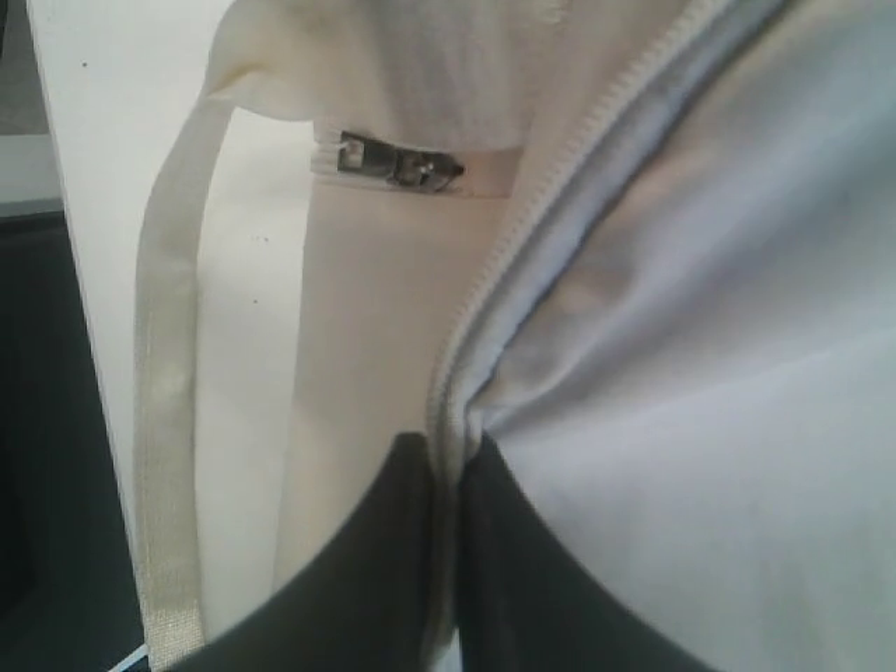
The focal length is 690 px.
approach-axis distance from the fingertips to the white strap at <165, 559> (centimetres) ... 9.5
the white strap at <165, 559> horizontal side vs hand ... left
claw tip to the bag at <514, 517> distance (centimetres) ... 3.2
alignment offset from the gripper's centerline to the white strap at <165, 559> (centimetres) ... 9.6 left, 9.5 down
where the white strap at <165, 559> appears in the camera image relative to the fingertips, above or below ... below
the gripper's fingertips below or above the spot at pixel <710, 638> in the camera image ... above
